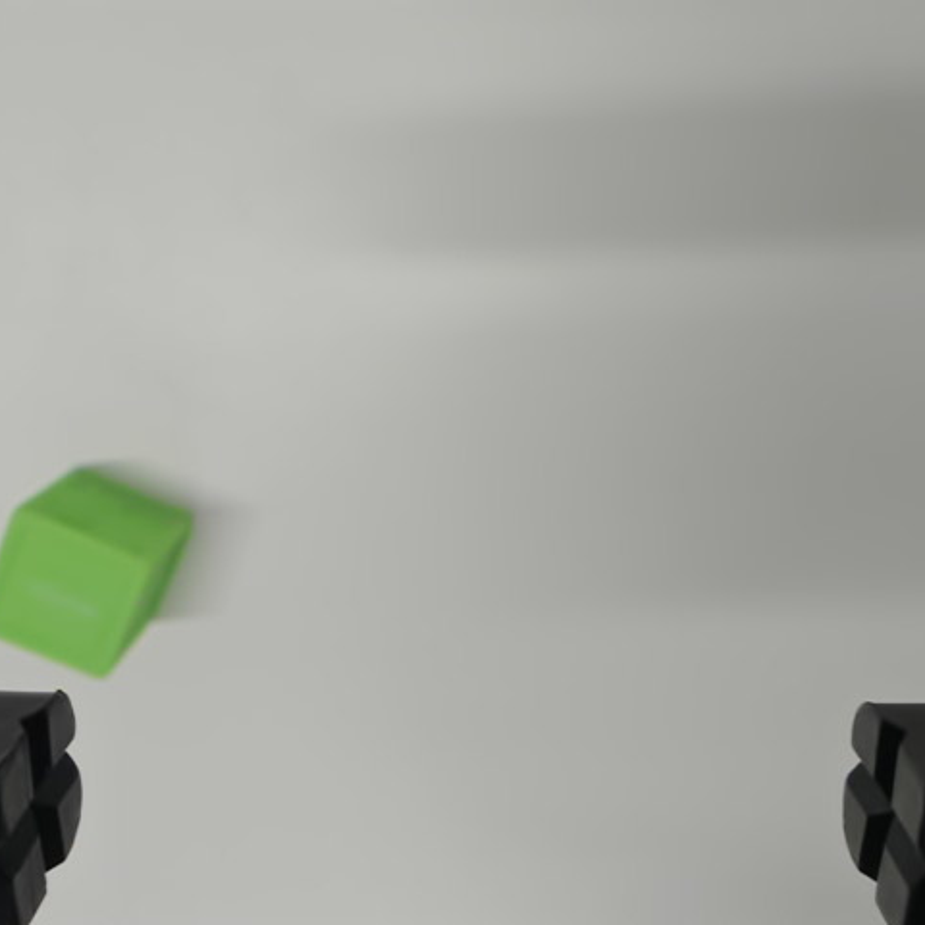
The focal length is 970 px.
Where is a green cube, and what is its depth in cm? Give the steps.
Location: (93, 548)
Edge pixels: (45, 655), (120, 481)
Size in the image = √((120 - 45)² + (655 - 481)²) = 189 px
True size ≈ 7.7 cm
Distance = focal length × true size / size in the image = 970 × 7.7 / 189 = 39.5 cm
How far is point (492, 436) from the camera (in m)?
0.405
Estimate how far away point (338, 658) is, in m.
0.436
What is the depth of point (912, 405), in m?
0.396
